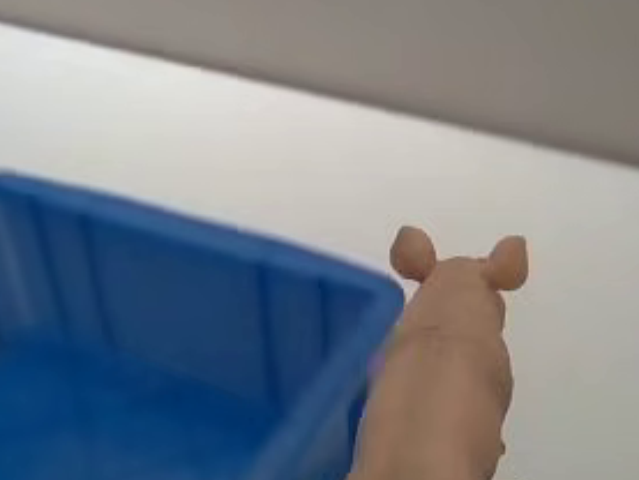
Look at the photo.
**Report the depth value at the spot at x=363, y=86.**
approximately 54.9 cm

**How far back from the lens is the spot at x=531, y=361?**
approximately 36.9 cm

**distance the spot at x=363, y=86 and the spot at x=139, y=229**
approximately 25.4 cm

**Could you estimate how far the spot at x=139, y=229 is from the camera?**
approximately 32.8 cm

